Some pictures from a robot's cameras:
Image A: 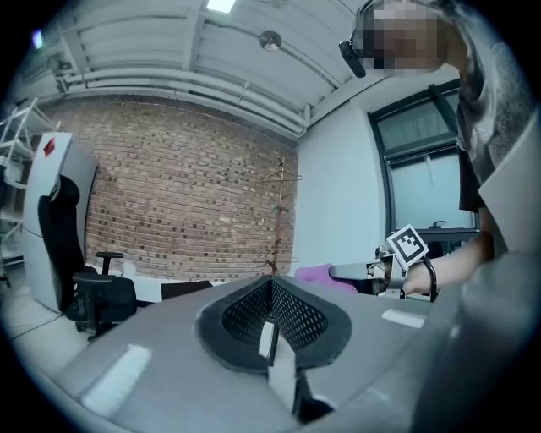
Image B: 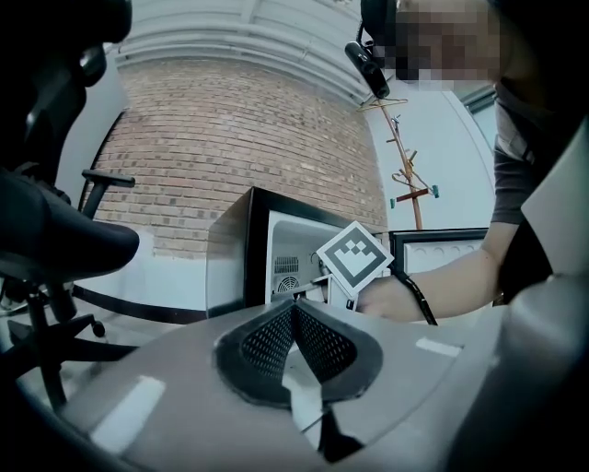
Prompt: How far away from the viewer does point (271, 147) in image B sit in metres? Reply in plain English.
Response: Around 0.91 m.

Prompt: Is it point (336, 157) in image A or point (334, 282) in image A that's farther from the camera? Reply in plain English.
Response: Point (336, 157) in image A, it's more distant.

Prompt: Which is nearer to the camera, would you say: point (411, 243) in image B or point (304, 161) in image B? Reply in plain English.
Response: That would be point (411, 243) in image B.

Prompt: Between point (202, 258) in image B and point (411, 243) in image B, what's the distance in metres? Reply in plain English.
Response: Roughly 0.90 m in a straight line.

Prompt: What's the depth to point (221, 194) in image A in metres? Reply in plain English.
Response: Its depth is about 1.38 m.

